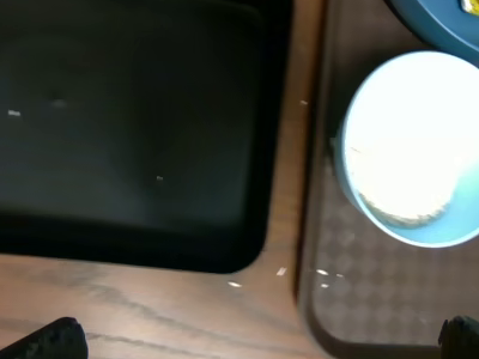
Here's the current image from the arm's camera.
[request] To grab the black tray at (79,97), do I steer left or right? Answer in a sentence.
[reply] Relative to my fingers, the black tray at (79,97) is on my left.
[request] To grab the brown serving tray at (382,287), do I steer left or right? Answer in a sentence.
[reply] Relative to my fingers, the brown serving tray at (382,287) is on my right.
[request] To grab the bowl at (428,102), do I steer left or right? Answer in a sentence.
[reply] Relative to my fingers, the bowl at (428,102) is on my right.
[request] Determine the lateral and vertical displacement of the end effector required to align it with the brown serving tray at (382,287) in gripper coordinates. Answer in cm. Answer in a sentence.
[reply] Move the gripper 8.8 cm to the right and 10.8 cm down.
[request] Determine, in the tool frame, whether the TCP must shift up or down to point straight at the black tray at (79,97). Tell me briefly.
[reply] The gripper should go up.
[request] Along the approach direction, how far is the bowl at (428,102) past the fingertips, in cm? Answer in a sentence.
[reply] Projected onto the approach axis, the distance from the fingertips to the bowl at (428,102) comes to 19.7 cm.
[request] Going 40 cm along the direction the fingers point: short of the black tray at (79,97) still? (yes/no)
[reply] no
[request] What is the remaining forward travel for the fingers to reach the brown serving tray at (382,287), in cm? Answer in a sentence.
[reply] For the fingertips to be even with the brown serving tray at (382,287), the arm must advance 15.4 cm.
